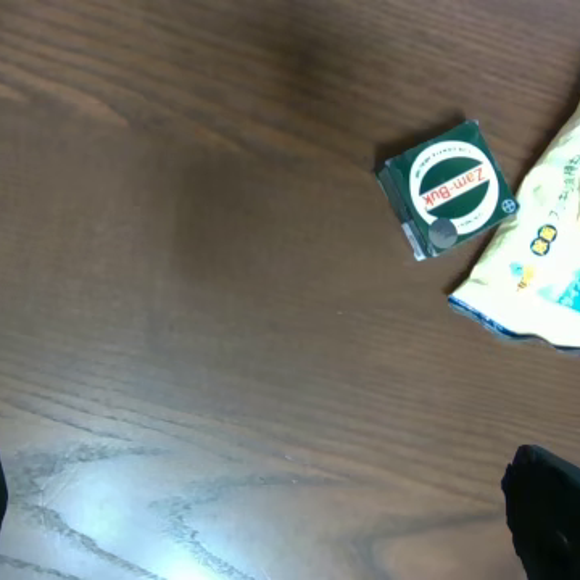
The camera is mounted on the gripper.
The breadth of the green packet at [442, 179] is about 7 centimeters.
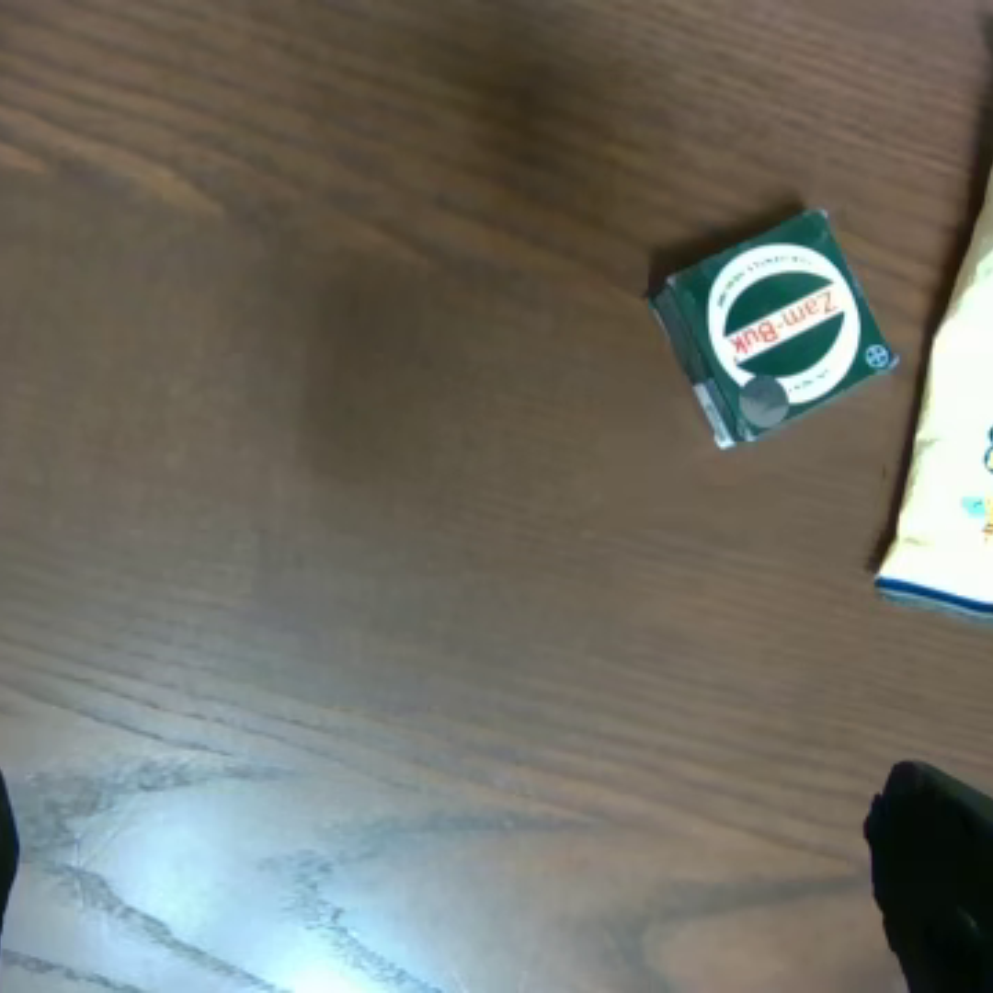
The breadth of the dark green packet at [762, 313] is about 6 centimeters.
